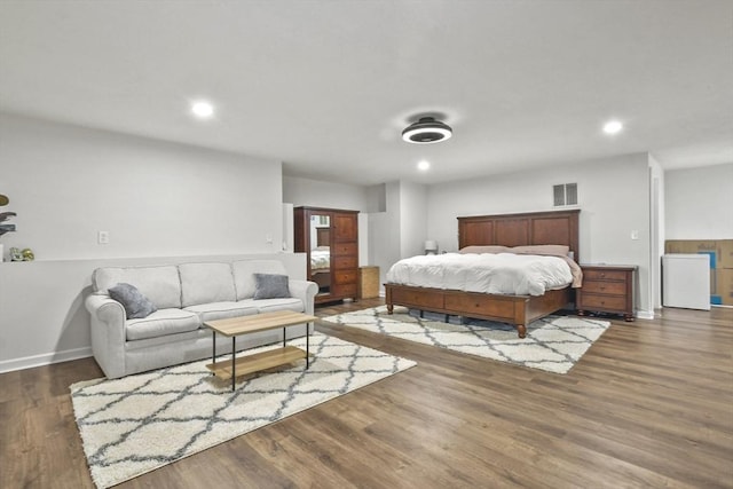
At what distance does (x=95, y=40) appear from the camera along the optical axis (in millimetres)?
2240

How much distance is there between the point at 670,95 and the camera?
3.15 meters

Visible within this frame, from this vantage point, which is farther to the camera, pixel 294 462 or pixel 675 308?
pixel 675 308

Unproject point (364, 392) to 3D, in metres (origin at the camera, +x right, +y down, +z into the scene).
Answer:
(-0.01, 1.12, 2.75)

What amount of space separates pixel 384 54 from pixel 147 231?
11.3ft

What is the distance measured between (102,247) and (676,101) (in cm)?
587

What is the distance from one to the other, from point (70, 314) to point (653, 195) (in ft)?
25.4

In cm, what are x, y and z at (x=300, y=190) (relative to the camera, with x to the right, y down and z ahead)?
(-127, -104, 697)

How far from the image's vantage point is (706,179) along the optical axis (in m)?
6.30

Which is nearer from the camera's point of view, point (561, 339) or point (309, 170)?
point (561, 339)

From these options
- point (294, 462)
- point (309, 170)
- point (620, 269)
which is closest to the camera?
point (294, 462)

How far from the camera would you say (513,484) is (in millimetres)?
1690

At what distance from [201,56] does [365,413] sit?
2636mm

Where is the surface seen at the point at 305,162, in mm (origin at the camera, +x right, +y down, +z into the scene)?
(-947, -1274, 5598)

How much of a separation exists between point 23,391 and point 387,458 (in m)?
2.94

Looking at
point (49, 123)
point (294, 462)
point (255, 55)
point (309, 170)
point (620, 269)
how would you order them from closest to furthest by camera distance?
point (294, 462) → point (255, 55) → point (49, 123) → point (620, 269) → point (309, 170)

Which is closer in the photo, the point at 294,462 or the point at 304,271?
the point at 294,462

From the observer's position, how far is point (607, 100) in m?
3.24

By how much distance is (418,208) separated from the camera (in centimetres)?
780

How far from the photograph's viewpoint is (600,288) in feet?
17.3

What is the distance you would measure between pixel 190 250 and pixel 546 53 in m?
4.27

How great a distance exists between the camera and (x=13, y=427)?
2254mm

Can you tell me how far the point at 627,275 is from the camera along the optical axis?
16.5ft
